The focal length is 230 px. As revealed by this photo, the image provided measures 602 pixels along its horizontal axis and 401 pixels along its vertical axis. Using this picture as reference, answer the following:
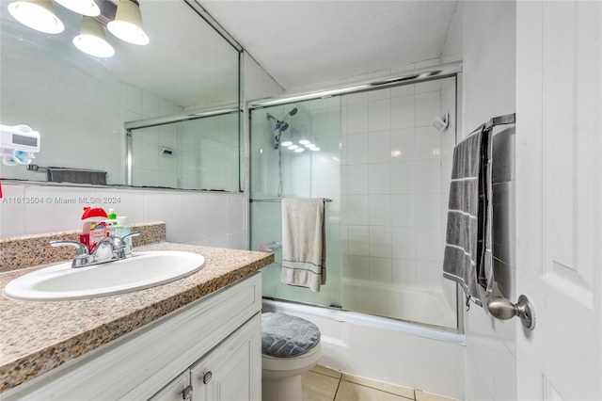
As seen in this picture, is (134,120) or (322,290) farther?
(322,290)

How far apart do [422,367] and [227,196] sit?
1.55 m

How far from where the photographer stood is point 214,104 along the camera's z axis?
155 centimetres

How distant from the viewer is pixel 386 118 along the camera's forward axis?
2197 mm

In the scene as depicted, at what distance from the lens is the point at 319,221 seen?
60.2 inches

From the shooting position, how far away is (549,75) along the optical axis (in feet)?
1.27

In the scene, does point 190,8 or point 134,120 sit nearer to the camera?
point 134,120

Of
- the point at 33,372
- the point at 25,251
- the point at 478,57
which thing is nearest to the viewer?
the point at 33,372

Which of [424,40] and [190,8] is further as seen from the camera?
[424,40]

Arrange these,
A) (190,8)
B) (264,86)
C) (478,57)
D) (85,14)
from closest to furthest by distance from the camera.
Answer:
(85,14)
(478,57)
(190,8)
(264,86)

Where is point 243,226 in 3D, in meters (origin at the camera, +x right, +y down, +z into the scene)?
(-0.45, 0.20, 1.80)

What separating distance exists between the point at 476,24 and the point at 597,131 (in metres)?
1.13

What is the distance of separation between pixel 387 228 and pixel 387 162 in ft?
2.05

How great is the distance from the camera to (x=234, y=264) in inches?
29.3

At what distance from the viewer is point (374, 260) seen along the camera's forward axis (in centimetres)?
224

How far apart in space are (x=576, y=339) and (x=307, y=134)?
159cm

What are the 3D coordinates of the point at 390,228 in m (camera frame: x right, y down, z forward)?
(0.85, 0.26, 2.20)

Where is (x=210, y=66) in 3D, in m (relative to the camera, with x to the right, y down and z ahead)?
(-0.60, -0.89, 1.54)

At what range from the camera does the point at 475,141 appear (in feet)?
2.57

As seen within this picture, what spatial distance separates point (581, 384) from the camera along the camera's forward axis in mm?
299

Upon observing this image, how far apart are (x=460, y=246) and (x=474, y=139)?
0.41m

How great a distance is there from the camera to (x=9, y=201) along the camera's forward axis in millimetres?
691

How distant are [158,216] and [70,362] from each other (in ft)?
2.79
